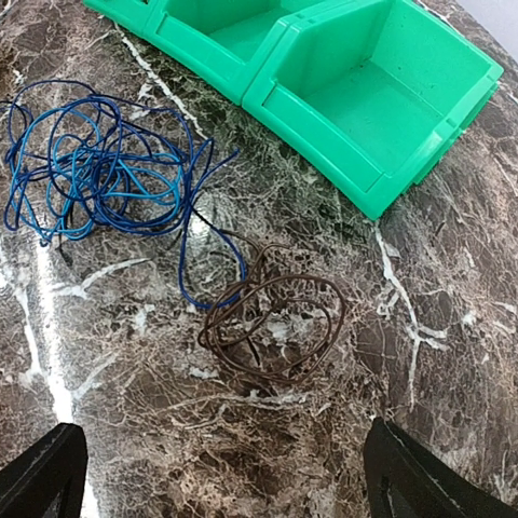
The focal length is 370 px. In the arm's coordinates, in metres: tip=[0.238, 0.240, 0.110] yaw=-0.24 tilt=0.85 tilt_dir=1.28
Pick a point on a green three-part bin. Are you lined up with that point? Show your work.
Green three-part bin: pixel (369, 85)
Going straight down, the gripper lands at: (215, 430)
Error right in the image: about 0.135 m
Error up in the image: about 0.268 m
Image right, in the arm's axes = (cos(yaw), sin(yaw)) = (cos(-0.24), sin(-0.24)) = (0.971, -0.238)
Image up, in the arm's axes = (-sin(yaw), cos(yaw)) = (0.238, 0.971)
Move = error right * image right + error up * image up = 0.135 * (0.971, -0.238) + 0.268 * (0.238, 0.971) = (0.195, 0.228) m
Target = tip + move = (0.238, 0.240) + (0.195, 0.228) = (0.433, 0.468) m
Distance to move = sqrt(0.195^2 + 0.228^2) = 0.300 m
Lined up (within 0.02 m)? 0.300 >= 0.02, so no
